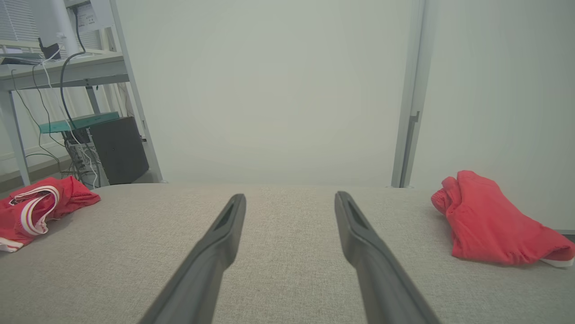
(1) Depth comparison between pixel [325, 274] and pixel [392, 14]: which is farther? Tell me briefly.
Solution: Pixel [392, 14] is the more distant one.
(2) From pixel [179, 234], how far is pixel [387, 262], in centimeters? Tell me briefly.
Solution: Just about 36.0cm.
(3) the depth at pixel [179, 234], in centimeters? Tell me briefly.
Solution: 35.9cm, roughly.
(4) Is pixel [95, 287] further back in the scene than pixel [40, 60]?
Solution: No.
